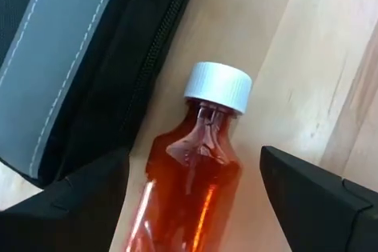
Q1. What's the planar correction from the current tool axis to the small red bottle @ (190, 176)? No need to be exact.
A1. 3 mm to the left and 11 mm down, roughly.

Q2. What distance separates the small red bottle @ (190, 176) from the camera? No need to be exact.
A2. Maybe 114 mm.

